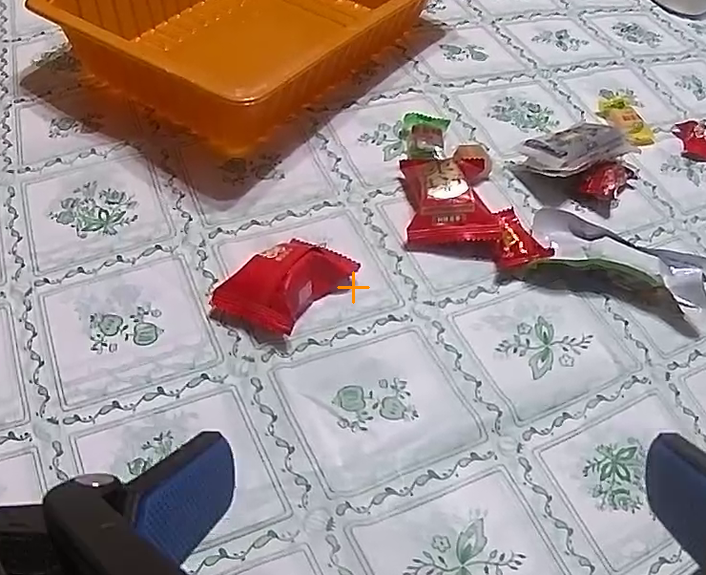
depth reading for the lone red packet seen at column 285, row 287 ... 35 cm.
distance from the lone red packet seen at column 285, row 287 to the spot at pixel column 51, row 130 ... 22 cm.
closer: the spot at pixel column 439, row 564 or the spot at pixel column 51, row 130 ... The spot at pixel column 439, row 564.
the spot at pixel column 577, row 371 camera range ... 36 cm.
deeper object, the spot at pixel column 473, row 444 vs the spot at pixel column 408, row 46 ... The spot at pixel column 408, row 46.
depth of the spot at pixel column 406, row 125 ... 47 cm.
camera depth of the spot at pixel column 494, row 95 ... 51 cm.
